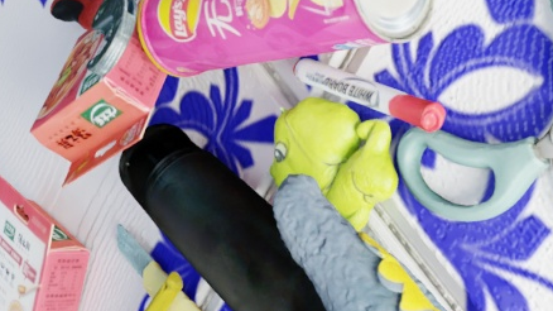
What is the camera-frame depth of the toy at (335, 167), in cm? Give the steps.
Opposite edges: (275, 121), (397, 188)
True span across the line of sight ≈ 8.6 cm
Apparent span = √((397 − 275)² + (188 − 121)²) = 139 px
Focal length ≈ 1160 px
Distance from the camera = focal length × true span / apparent span = 1160 × 8.6 / 139 = 71.8 cm
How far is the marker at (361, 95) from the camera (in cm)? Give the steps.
Opposite edges: (294, 69), (445, 121)
True span across the line of sight ≈ 9.5 cm
Apparent span = √((445 − 294)² + (121 − 69)²) = 160 px
Distance from the camera = focal length × true span / apparent span = 1160 × 9.5 / 160 = 68.9 cm
